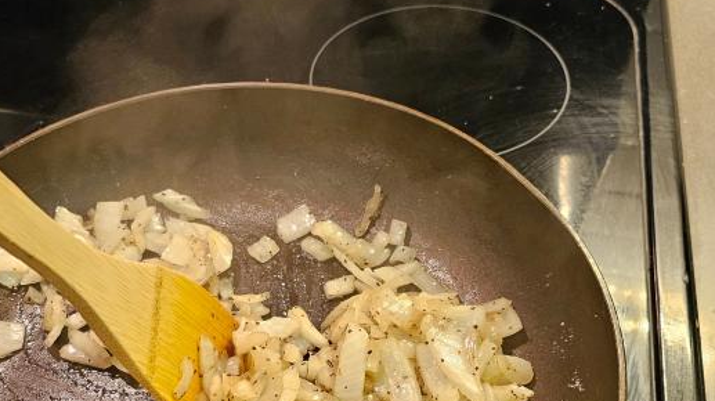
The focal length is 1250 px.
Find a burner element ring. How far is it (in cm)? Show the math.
Position in the image: (454, 68)
Edge pixels: (327, 40), (567, 96)
Size in the image = √((567 − 327)² + (96 − 40)²) = 246 px
True size ≈ 14.0 cm
Distance from the camera = focal length × true size ÷ size in the image = 1250 × 14.0 ÷ 246 = 71.1 cm
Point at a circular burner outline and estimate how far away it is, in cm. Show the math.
Position in the image: (465, 10)
Edge pixels: (346, 24), (570, 85)
Size in the image = √((570 − 346)² + (85 − 24)²) = 232 px
True size ≈ 13.6 cm
Distance from the camera = focal length × true size ÷ size in the image = 1250 × 13.6 ÷ 232 = 73.3 cm
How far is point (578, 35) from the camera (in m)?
0.709
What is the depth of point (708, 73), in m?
0.705
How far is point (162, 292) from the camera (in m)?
0.575
